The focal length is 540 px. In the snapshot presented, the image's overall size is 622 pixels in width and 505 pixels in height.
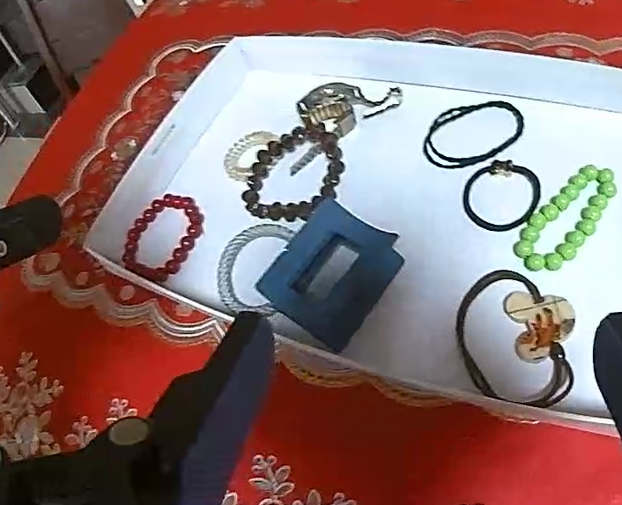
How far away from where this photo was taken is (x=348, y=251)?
11.66 inches

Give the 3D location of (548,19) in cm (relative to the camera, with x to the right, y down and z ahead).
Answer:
(18.1, -18.1, 36.6)

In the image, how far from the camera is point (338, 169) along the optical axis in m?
0.344

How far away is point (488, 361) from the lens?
0.821ft

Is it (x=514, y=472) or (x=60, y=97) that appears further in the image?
(x=60, y=97)

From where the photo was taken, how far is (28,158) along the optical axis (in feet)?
6.545

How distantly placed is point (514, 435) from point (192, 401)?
7.24 inches

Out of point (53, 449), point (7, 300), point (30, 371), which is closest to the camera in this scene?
point (53, 449)

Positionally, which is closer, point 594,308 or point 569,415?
point 569,415

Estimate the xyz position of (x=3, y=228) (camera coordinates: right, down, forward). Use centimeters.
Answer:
(-10.2, -0.4, 15.9)

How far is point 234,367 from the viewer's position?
10.8cm

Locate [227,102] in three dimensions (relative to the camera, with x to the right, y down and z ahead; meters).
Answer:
(-0.070, -0.117, 0.423)

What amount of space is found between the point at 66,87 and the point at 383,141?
3.303ft

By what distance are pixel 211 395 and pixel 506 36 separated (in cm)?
36.8

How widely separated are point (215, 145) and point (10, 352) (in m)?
0.228

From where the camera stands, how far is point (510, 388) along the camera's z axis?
0.240 metres

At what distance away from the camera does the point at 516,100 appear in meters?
0.329

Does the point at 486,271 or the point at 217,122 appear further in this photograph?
the point at 217,122

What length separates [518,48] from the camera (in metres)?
0.359

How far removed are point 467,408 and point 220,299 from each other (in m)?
0.155

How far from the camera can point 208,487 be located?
0.091 metres

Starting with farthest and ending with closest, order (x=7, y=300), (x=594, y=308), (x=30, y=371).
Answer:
(x=7, y=300) → (x=30, y=371) → (x=594, y=308)

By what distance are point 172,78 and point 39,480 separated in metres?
0.449
